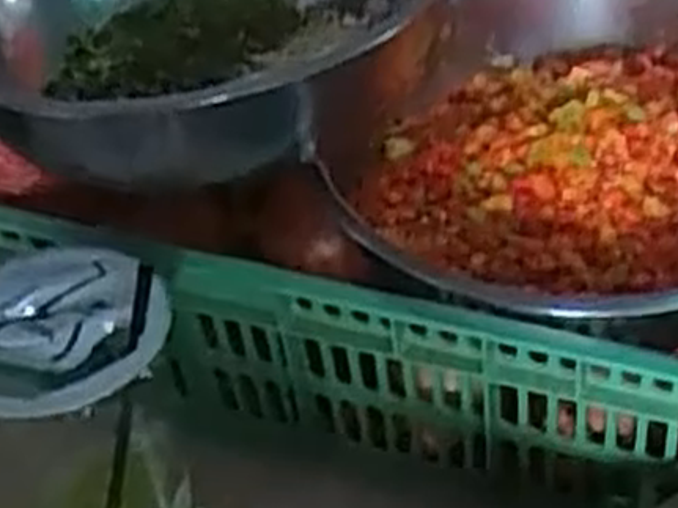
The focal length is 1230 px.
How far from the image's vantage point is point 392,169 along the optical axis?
0.589 meters

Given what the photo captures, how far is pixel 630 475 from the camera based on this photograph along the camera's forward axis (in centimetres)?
55.6

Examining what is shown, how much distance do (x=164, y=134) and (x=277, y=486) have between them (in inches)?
7.91

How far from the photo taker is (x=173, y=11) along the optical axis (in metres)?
0.633

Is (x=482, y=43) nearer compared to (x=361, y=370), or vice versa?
(x=361, y=370)

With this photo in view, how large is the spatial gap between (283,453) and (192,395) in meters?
0.053

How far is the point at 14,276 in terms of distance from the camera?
512 millimetres

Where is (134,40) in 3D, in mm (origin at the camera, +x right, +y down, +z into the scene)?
(-93, -99, 597)

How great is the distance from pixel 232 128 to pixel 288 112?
22 mm

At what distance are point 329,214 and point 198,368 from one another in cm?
9.8

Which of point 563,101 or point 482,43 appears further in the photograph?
point 482,43

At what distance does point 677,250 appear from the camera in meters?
0.529

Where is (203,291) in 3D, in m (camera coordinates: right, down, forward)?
(-0.056, 0.016, 0.537)

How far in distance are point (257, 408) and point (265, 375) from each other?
0.068ft

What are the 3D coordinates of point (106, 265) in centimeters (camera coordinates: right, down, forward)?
(-9.2, 0.5, 51.4)

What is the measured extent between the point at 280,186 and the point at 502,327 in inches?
6.24

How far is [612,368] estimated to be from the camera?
483 mm

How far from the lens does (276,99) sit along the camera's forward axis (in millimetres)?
465

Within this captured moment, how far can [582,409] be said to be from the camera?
0.519 m

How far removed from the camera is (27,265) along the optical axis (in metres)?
0.515
